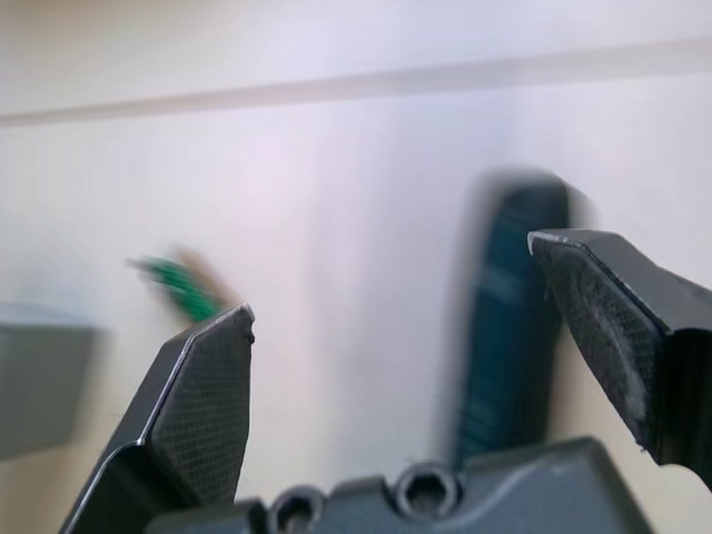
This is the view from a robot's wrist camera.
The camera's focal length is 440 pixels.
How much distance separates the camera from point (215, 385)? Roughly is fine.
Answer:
It's 8 centimeters away.
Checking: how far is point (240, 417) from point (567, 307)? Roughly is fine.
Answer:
7 centimeters
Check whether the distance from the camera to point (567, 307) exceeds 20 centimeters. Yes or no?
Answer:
No
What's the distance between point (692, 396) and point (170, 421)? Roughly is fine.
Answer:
8 centimeters
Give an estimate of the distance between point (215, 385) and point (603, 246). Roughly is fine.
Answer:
Close to 8 centimeters.
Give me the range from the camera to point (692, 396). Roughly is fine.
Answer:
6 centimeters.
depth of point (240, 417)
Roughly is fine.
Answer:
Somewhere near 9 centimeters.
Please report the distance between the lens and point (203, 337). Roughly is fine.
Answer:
Approximately 8 centimeters.
